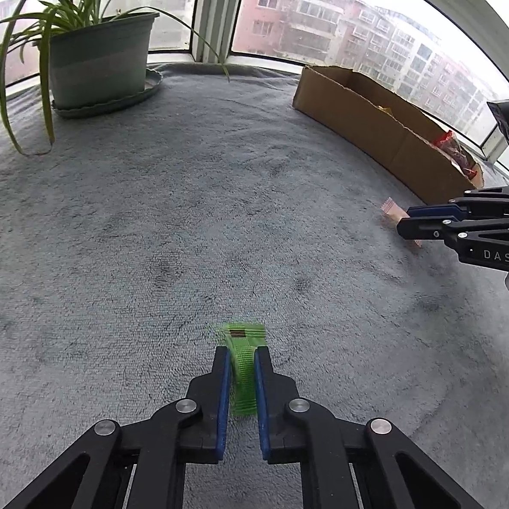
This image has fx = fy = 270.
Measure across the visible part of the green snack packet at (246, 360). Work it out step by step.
True size ≈ 4.9 cm
Endpoints: (241, 322), (254, 415)
Size in pixels = √((254 - 241)² + (415 - 322)²) = 94 px
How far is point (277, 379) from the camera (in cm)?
9.4
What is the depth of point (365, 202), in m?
0.214
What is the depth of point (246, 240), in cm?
17.0
